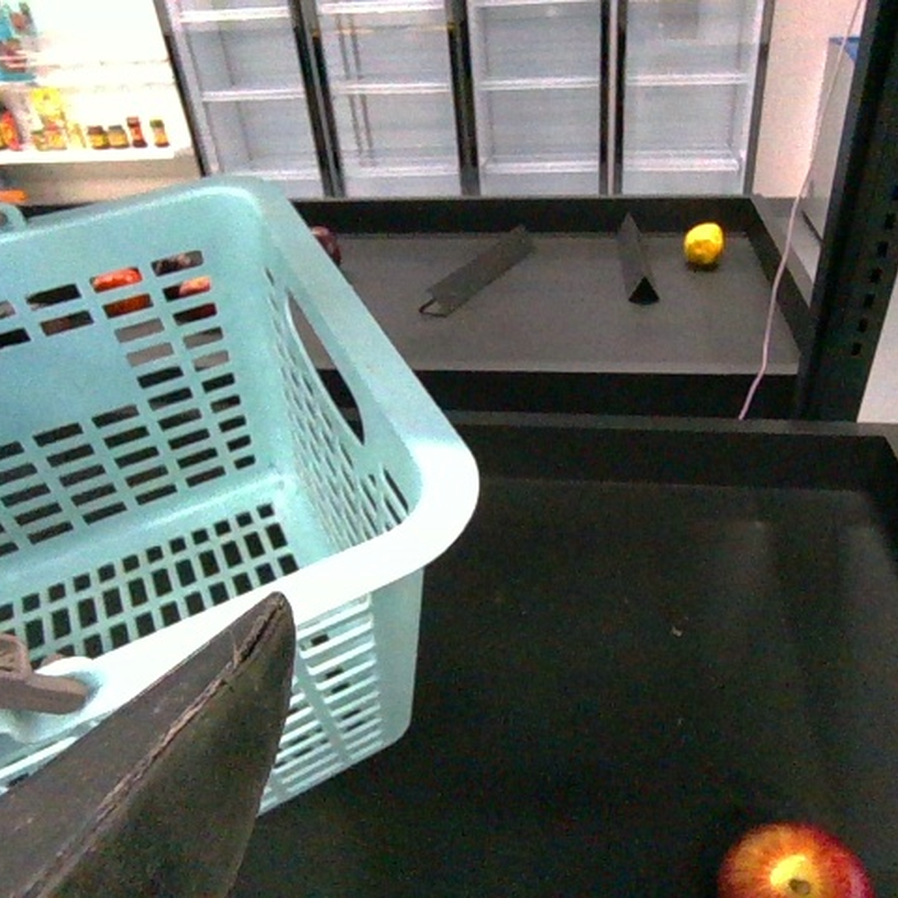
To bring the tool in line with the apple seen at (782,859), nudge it right.
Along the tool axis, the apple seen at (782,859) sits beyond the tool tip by 6.5in.
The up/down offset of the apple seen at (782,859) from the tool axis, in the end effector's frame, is 12.7in down.
